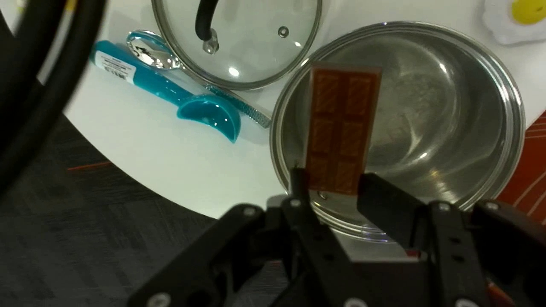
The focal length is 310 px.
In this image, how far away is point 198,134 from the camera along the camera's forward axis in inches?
14.91

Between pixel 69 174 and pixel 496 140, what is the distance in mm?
1664

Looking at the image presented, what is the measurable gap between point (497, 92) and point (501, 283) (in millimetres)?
159

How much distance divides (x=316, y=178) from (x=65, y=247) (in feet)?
6.463

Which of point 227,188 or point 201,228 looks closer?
point 227,188

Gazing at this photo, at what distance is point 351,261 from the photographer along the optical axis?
0.288 feet

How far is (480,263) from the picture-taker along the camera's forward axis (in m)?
0.085

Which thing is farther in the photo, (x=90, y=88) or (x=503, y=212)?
(x=90, y=88)

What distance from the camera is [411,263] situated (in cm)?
9.4

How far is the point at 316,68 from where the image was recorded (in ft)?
0.483

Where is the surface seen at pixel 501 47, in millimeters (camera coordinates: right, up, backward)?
(200, 95, -277)

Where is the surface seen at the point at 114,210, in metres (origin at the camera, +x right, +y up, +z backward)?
(-0.770, -0.273, -1.500)

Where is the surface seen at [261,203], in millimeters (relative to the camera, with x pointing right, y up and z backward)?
(-18, -63, -402)

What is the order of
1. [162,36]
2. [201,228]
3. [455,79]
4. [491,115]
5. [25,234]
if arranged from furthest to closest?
[25,234] > [201,228] > [162,36] > [455,79] > [491,115]

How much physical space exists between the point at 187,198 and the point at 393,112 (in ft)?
0.920

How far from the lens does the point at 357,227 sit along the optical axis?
0.279 meters

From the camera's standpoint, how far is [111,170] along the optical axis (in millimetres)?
1398

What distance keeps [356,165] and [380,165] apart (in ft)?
0.650

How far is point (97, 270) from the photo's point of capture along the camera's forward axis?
1.717 metres

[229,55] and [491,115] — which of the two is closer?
[491,115]

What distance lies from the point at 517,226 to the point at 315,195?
0.195 m

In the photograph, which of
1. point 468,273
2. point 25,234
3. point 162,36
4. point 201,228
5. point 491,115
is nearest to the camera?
point 468,273

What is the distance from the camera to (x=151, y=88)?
33.8 centimetres
